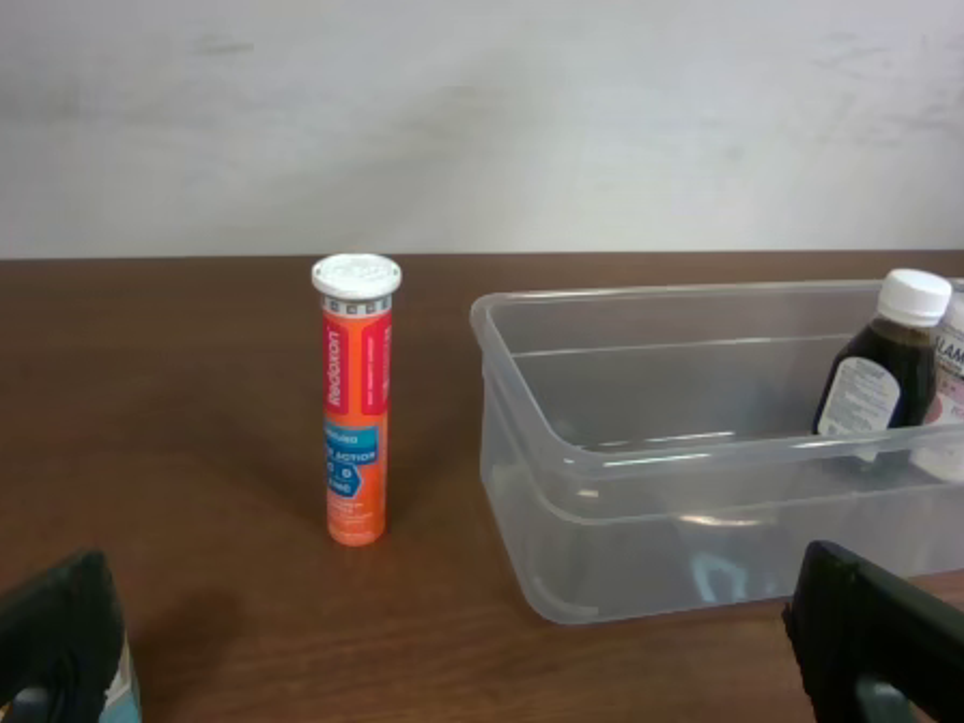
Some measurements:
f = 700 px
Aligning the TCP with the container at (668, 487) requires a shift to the right.
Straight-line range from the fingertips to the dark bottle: 353 millimetres.
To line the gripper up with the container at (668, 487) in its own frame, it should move 76 millimetres right and 91 millimetres down.
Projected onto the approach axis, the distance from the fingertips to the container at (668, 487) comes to 137 millimetres.
